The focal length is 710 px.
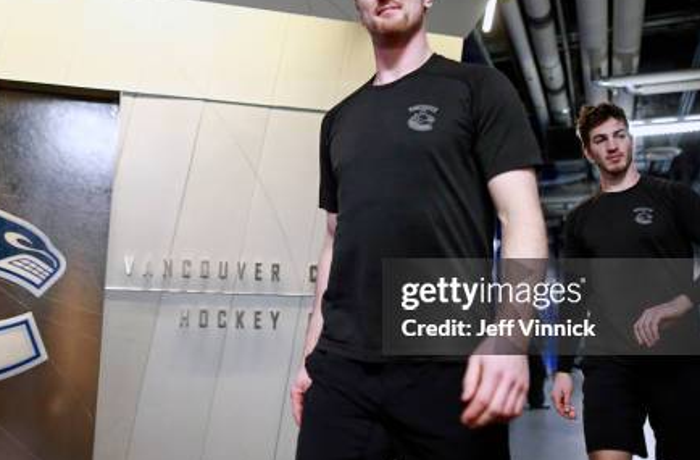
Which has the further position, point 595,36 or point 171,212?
point 595,36

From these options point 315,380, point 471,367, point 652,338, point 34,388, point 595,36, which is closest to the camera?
point 471,367

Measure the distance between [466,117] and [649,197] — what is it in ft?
4.75

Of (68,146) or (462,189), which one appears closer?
(462,189)

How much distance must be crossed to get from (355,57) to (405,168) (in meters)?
2.86

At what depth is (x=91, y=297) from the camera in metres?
3.60

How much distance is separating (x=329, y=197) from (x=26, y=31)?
272 cm

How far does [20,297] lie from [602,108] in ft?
9.26

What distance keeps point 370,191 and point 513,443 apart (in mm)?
5293

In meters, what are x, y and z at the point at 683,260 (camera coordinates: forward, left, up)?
(2.35, -1.05, -0.09)

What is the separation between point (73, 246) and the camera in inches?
141

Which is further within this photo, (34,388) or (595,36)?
(595,36)

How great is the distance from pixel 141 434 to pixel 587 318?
224 centimetres

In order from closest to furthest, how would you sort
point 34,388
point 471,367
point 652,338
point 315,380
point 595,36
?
point 471,367 < point 315,380 < point 652,338 < point 34,388 < point 595,36

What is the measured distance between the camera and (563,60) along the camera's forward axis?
809 centimetres

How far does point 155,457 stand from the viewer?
3513 millimetres

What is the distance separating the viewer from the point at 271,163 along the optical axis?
12.4ft

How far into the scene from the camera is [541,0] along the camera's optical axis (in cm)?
573

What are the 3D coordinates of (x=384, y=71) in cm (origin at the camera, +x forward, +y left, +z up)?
(134, -7, 30)

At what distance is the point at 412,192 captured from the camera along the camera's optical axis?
1195 mm

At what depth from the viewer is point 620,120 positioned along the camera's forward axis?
2387 millimetres

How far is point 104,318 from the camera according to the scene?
349 cm

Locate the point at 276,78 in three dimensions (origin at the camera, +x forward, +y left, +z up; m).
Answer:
(3.82, 0.40, 0.83)
